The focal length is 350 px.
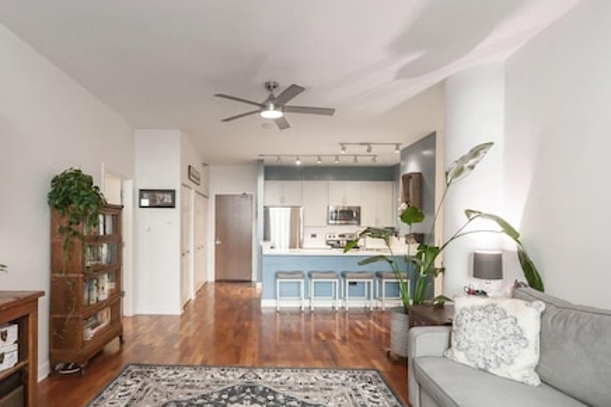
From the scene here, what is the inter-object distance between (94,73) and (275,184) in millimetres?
4861

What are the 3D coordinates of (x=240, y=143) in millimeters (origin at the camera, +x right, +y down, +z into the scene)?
(-1183, -1026, 5960)

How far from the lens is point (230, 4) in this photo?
2255mm

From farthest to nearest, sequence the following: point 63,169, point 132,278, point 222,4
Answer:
point 132,278 → point 63,169 → point 222,4

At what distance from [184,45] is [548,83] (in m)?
2.74

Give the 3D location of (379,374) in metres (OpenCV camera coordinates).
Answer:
(0.61, 1.50, 3.15)

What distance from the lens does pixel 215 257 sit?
782 cm

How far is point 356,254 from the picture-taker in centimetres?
574

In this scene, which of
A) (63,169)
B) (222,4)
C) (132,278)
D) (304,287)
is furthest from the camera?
(304,287)

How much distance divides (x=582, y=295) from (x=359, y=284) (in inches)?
141

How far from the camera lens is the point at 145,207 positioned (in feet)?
15.8

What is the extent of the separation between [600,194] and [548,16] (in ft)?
4.23

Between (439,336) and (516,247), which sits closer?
(439,336)

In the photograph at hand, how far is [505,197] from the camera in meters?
3.35

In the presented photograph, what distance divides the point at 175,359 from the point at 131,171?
9.11 ft

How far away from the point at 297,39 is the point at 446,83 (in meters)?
1.72

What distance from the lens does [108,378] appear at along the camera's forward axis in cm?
270

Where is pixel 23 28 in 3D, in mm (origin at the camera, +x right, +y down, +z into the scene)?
(-2087, -1287, 2312)

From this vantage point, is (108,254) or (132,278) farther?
(132,278)

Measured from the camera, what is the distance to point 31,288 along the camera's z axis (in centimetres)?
254

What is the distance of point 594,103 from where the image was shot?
99.6 inches

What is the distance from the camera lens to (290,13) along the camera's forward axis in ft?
7.87
